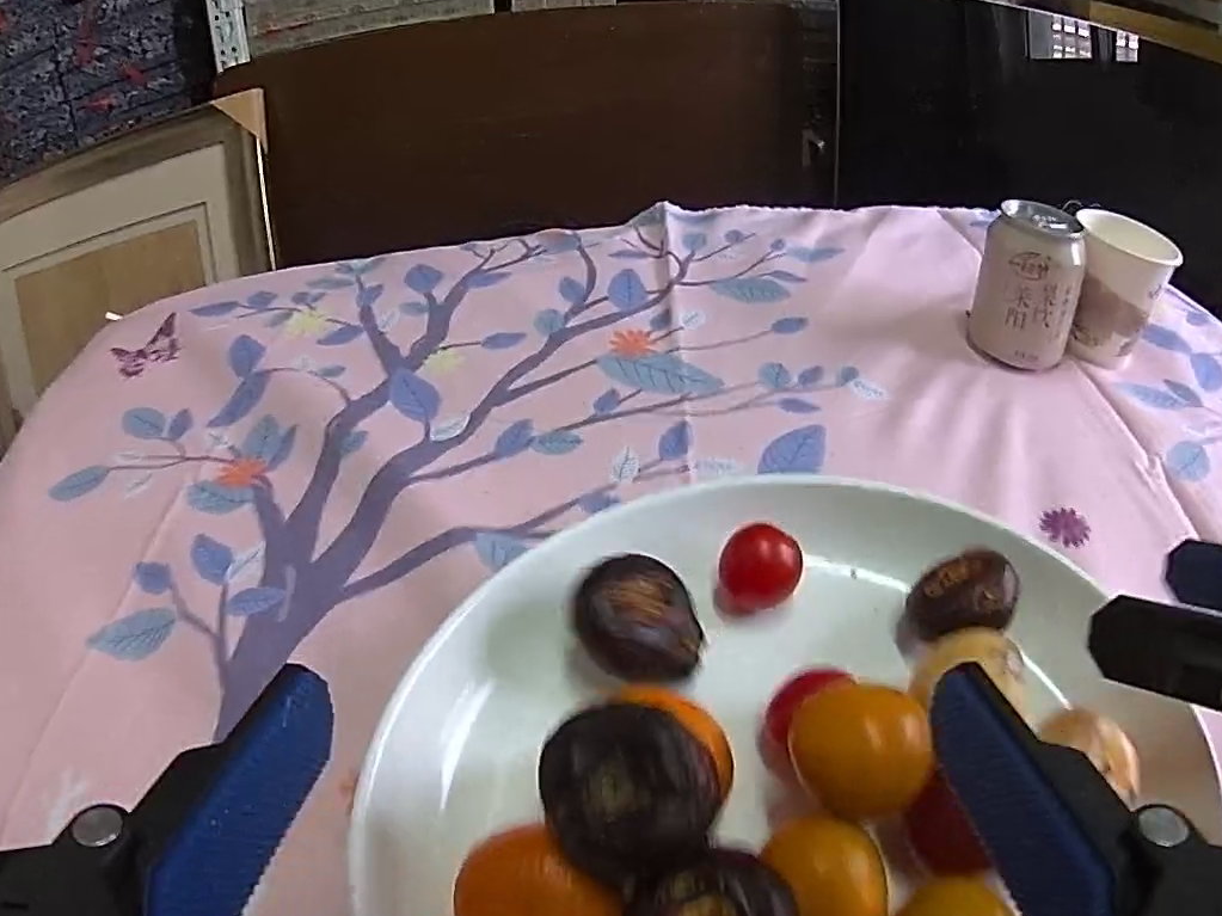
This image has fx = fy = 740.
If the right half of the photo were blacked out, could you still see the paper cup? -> no
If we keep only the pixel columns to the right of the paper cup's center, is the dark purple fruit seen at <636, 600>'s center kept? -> no
